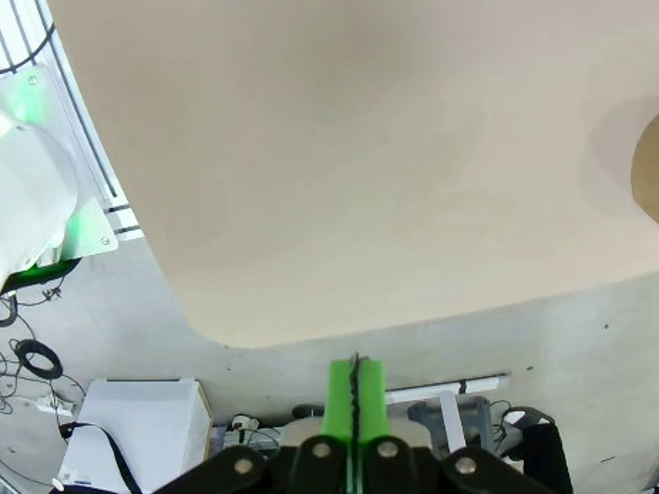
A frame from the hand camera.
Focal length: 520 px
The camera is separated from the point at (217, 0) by 1 ft.
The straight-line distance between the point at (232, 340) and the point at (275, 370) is 5 ft.
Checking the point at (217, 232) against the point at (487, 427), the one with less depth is the point at (217, 232).
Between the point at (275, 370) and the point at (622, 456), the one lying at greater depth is the point at (622, 456).
